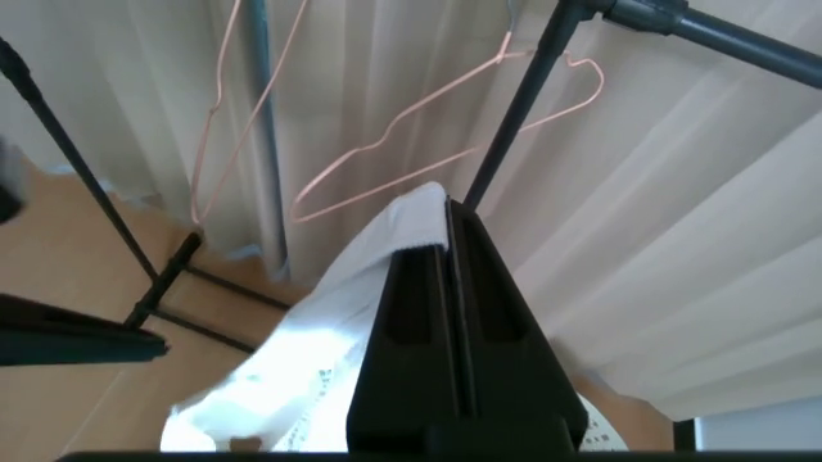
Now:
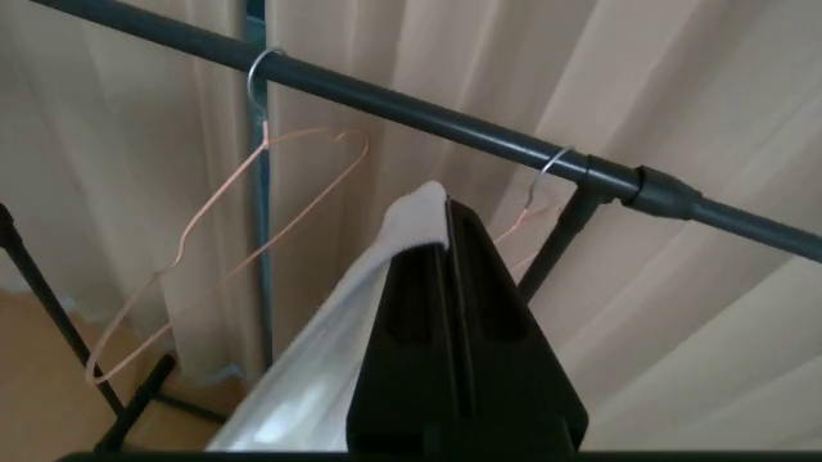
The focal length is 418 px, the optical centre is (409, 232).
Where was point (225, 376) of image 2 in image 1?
[247, 254]
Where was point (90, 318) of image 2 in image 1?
[124, 197]
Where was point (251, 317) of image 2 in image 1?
[266, 192]
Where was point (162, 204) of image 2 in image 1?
[176, 70]
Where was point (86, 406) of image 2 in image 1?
[126, 272]
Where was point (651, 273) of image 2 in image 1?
[656, 150]
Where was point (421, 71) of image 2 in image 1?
out of view
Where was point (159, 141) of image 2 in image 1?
out of view
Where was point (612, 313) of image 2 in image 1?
[613, 194]
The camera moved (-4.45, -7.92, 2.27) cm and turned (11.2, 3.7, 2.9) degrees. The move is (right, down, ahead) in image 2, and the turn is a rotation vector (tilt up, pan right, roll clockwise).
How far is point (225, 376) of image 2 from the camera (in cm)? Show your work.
Same point in image 1: (247, 254)
Lens distortion: small
Corrected for the turn = (247, 254) rotated by (-11.2, -3.7, -2.9) degrees = (213, 349)
Shift in y = 349 − 376 = -27 px
Pixels from centre = 349 − 232 = 117 px
Depth = (focal length × move down − pixels from centre × move ahead) ÷ shift = (418 × (-7.92) − 117 × 2.27) ÷ (-27) = (-3310.56 − 265.59) ÷ (-27) = -3576.15 ÷ (-27) = 132.5 cm
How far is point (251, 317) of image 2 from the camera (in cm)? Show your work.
Same point in image 1: (266, 192)
Lens distortion: small
Corrected for the turn = (266, 192) rotated by (-11.2, -3.7, -2.9) degrees = (235, 282)
Shift in y = 282 − 317 = -35 px
Pixels from centre = 282 − 232 = 50 px
Depth = (focal length × move down − pixels from centre × move ahead) ÷ shift = (418 × (-7.92) − 50 × 2.27) ÷ (-35) = (-3310.56 − 113.5) ÷ (-35) = -3424.06 ÷ (-35) = 97.8 cm
